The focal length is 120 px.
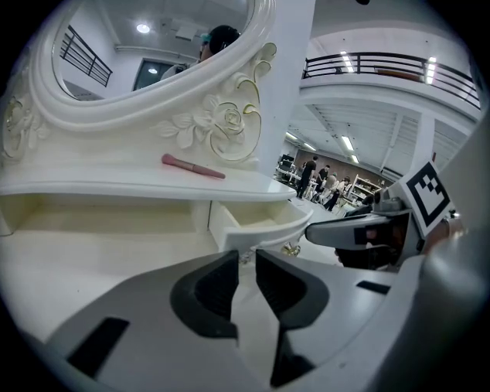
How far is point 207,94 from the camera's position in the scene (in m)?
0.17

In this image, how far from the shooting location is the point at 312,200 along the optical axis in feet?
12.65

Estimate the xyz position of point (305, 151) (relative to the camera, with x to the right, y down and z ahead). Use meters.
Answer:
(2.372, -1.759, 4.103)

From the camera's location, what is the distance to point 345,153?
10.624 ft

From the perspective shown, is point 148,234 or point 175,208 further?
point 175,208

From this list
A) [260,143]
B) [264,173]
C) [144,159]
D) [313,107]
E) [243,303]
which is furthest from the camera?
[313,107]

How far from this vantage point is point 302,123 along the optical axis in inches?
122.85

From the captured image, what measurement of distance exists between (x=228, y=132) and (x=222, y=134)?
1.2cm

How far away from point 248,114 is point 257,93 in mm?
53

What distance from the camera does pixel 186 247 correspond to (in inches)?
5.78

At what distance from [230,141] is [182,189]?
0.17 metres

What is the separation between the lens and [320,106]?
2163mm

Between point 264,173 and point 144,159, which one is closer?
point 144,159

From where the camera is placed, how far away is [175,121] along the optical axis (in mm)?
165

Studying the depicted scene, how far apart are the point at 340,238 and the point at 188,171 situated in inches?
8.63

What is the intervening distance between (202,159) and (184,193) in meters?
0.14

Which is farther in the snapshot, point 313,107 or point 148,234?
point 313,107

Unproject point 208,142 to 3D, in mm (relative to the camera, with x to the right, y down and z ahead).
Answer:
(-70, -105, 209)

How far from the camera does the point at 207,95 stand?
0.547 ft

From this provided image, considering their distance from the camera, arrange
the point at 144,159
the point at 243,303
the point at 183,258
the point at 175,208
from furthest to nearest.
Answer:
the point at 175,208, the point at 144,159, the point at 183,258, the point at 243,303

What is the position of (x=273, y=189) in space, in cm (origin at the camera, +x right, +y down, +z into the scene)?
(4.8, -1.2, 19.3)

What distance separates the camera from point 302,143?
3695mm

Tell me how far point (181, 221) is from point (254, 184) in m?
0.14
